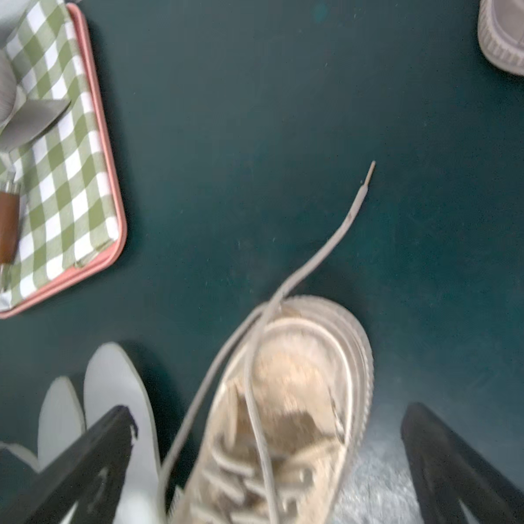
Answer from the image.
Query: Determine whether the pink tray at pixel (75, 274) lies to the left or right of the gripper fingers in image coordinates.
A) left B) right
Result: A
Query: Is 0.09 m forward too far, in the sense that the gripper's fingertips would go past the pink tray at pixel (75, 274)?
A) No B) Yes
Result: A
